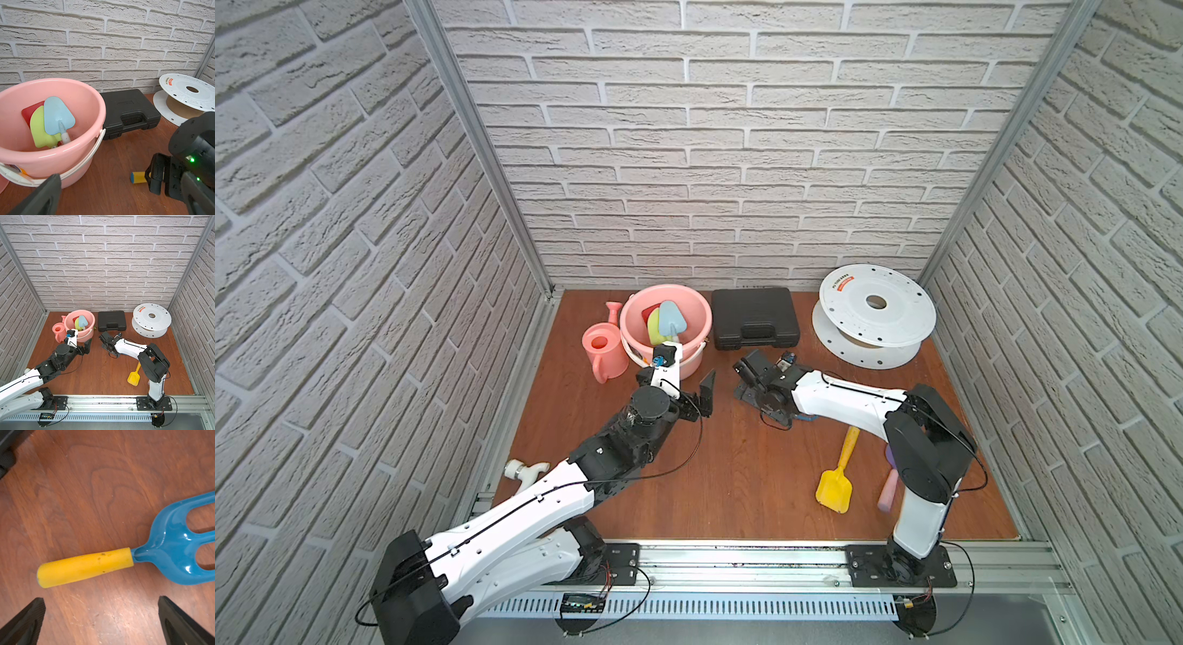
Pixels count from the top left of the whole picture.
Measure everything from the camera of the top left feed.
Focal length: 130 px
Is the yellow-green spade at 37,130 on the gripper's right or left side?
Looks like left.
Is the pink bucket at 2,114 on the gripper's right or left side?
Looks like left.
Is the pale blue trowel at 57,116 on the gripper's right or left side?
Looks like left.
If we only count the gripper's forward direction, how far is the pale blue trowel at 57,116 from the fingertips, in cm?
21.6 centimetres ahead.
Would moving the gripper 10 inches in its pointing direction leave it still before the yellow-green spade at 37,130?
No
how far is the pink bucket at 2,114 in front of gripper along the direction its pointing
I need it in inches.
6.1 inches ahead.
